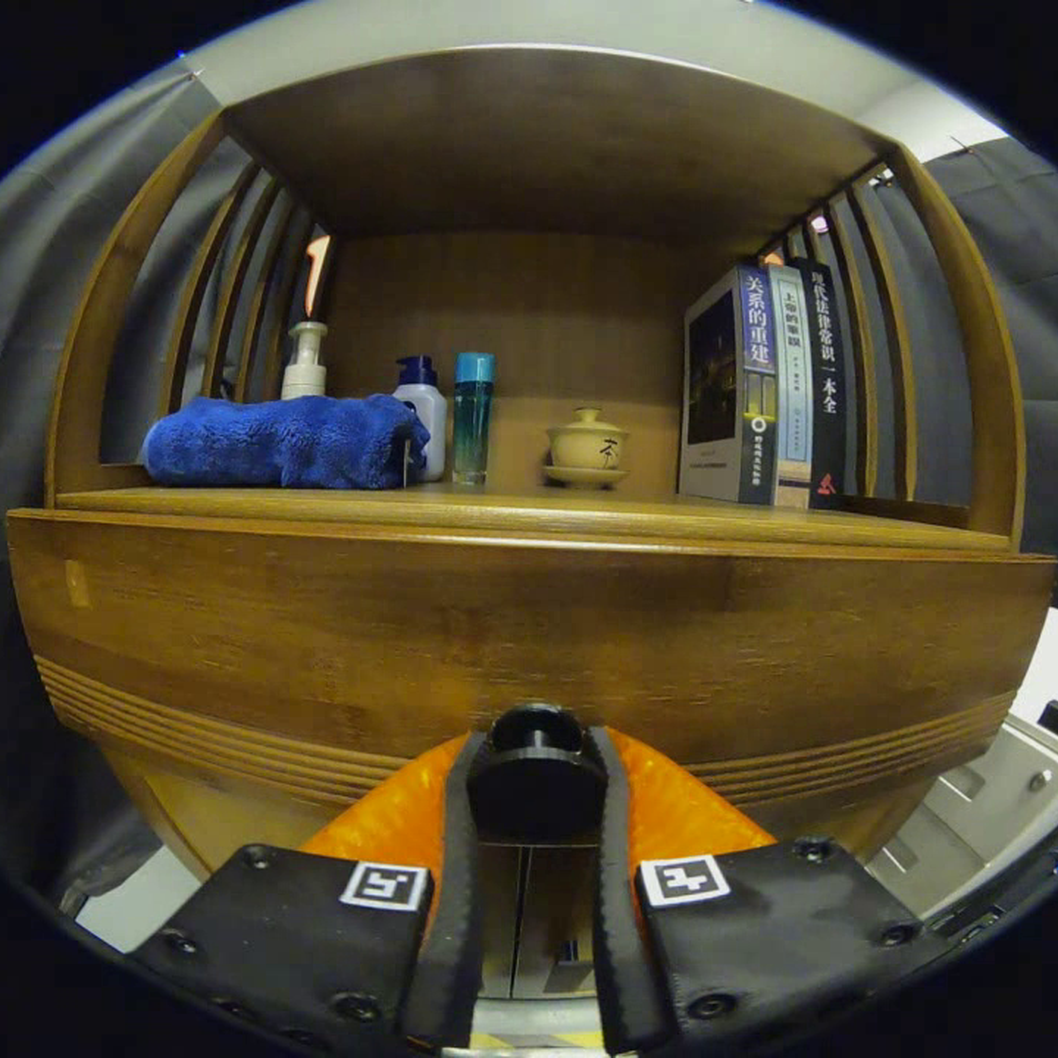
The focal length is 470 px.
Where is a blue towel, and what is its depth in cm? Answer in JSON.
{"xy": [312, 443], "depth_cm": 24.7}
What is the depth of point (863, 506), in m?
0.312
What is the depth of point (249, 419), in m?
0.237
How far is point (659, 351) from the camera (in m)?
0.509
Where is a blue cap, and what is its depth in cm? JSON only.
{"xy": [475, 362], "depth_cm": 44.7}
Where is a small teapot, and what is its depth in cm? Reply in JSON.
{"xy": [587, 443], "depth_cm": 44.4}
